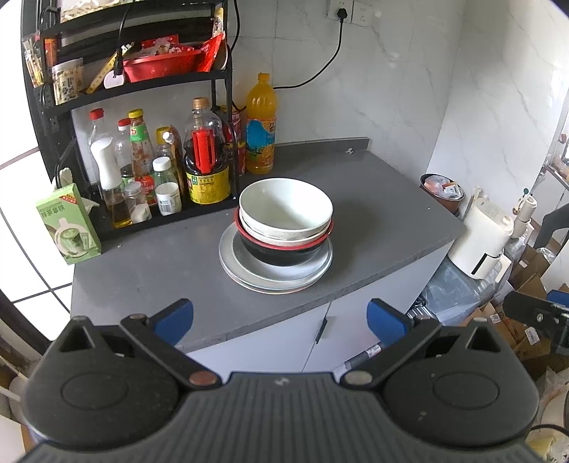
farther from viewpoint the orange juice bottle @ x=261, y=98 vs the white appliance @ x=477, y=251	white appliance
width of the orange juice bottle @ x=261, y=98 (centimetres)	7.6
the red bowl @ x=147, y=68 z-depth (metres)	0.383
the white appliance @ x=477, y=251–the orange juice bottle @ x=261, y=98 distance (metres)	0.886
